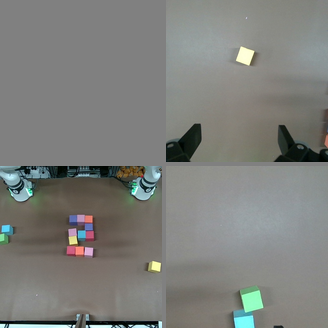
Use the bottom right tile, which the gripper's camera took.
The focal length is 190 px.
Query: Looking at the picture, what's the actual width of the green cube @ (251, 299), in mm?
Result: About 61 millimeters
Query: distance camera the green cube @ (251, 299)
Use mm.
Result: About 573 millimeters
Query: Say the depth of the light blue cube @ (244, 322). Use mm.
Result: About 587 millimeters
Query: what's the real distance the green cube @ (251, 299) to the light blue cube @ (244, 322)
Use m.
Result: About 0.082 meters
